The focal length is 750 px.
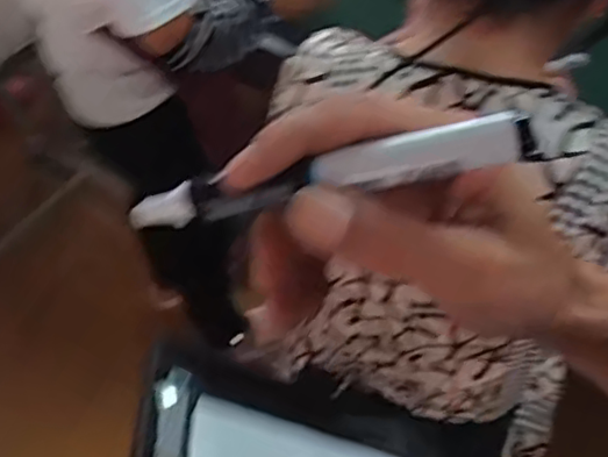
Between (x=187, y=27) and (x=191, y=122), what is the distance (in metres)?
0.194

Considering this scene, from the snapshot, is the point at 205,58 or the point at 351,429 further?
the point at 205,58

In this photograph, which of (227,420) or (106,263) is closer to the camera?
(227,420)

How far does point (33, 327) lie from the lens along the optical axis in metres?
2.356

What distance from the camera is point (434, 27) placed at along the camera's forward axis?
0.719 meters

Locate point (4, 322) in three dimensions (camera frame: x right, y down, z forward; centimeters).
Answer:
(-92.2, 28.8, 229.5)

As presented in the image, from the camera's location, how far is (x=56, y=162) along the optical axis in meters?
2.111

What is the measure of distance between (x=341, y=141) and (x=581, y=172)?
16.98 inches

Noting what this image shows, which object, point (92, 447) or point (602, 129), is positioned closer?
point (602, 129)

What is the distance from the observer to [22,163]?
2065 millimetres

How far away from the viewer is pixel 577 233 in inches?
24.51

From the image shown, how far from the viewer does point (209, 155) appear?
3.869 ft

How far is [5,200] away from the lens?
2072 millimetres

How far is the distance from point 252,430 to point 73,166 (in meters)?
2.019

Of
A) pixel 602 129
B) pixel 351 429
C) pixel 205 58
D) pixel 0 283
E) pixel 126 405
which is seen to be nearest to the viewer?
pixel 602 129

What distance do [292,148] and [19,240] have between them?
2053mm

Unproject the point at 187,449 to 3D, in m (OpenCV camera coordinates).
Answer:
(-0.035, 0.067, 0.229)

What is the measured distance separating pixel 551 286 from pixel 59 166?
2.027 m

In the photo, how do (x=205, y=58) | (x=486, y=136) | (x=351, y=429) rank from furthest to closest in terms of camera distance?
(x=205, y=58) → (x=351, y=429) → (x=486, y=136)

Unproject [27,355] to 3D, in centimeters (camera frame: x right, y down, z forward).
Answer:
(-88.4, 40.3, 238.8)

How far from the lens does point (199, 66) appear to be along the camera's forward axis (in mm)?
1024

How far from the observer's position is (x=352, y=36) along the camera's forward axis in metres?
0.730

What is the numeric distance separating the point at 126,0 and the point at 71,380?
1.854 m
